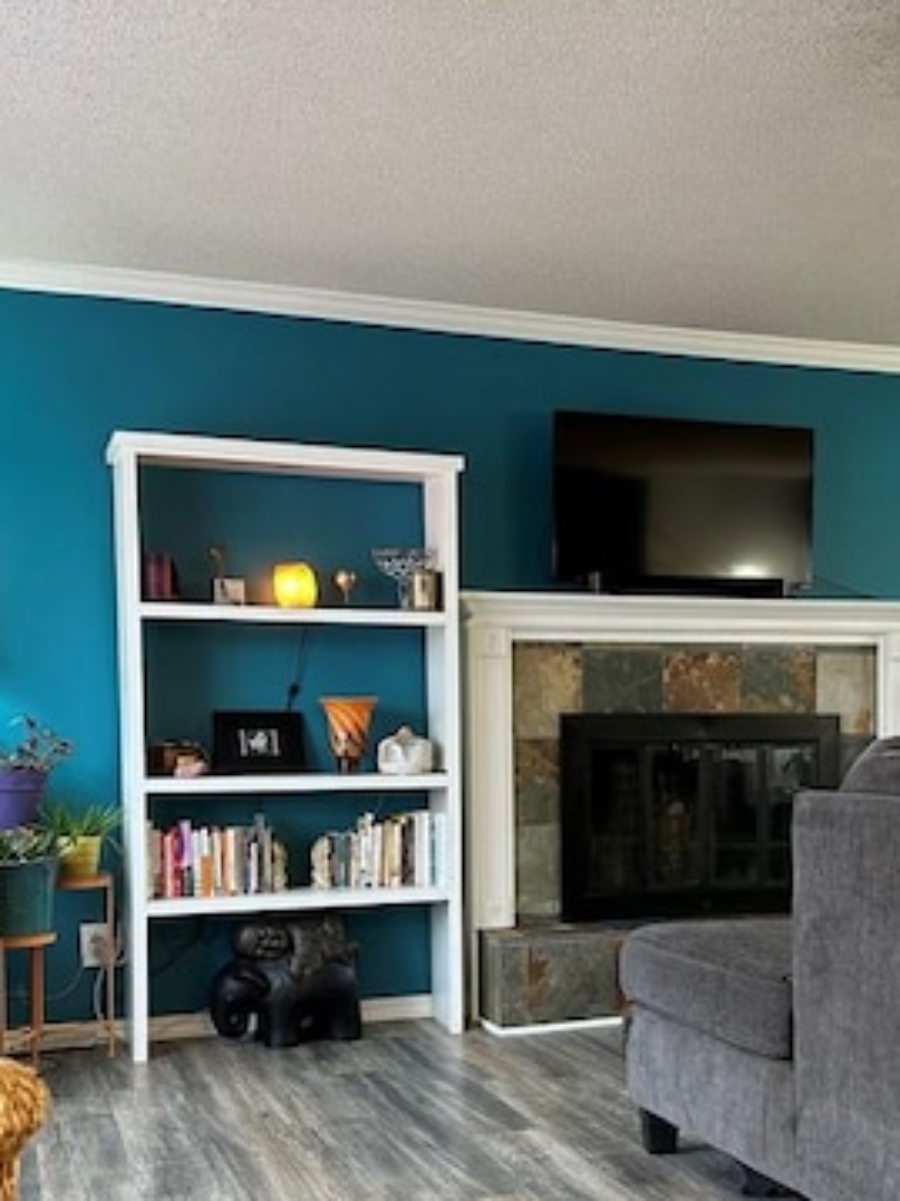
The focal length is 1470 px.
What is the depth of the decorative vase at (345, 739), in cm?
488.7
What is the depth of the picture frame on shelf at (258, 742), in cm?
485.5
